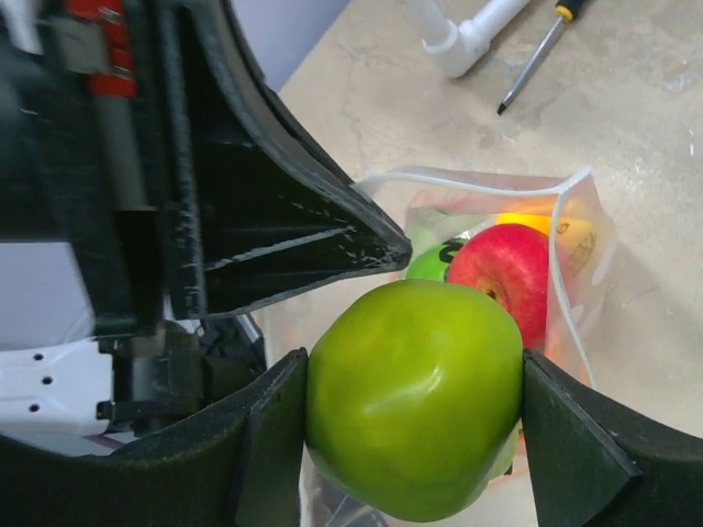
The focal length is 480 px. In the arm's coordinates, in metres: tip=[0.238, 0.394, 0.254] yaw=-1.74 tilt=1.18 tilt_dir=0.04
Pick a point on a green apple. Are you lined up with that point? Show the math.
Green apple: pixel (415, 395)
Where the gripper would land if lowered straight down: (416, 354)
Error right in the image: about 0.017 m
Error up in the image: about -0.014 m
Image right, in the arm's axes = (cos(yaw), sin(yaw)) = (cos(-1.74), sin(-1.74)) = (-0.168, -0.986)
Image up, in the arm's axes = (-sin(yaw), cos(yaw)) = (0.986, -0.168)
Move = error right * image right + error up * image up = 0.017 * (-0.168, -0.986) + (-0.014) * (0.986, -0.168) = (-0.017, -0.014) m
New position = tip + move = (0.238, 0.394) + (-0.017, -0.014) = (0.221, 0.380) m
Distance to move = sqrt((-0.017)^2 + (-0.014)^2) = 0.022 m
Lined up (within 0.02 m)? 0.022 >= 0.02, so no
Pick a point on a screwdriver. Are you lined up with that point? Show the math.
Screwdriver: pixel (542, 48)
Where the gripper would land if lowered straight down: (416, 354)
Error right in the image: about 0.010 m
Error up in the image: about 0.297 m
Image right, in the arm's axes = (cos(yaw), sin(yaw)) = (cos(-1.74), sin(-1.74)) = (-0.168, -0.986)
Image up, in the arm's axes = (-sin(yaw), cos(yaw)) = (0.986, -0.168)
Move = error right * image right + error up * image up = 0.010 * (-0.168, -0.986) + 0.297 * (0.986, -0.168) = (0.291, -0.060) m
New position = tip + move = (0.238, 0.394) + (0.291, -0.060) = (0.529, 0.334) m
Distance to move = sqrt(0.291^2 + (-0.060)^2) = 0.297 m
Lined up (within 0.02 m)? 0.297 >= 0.02, so no
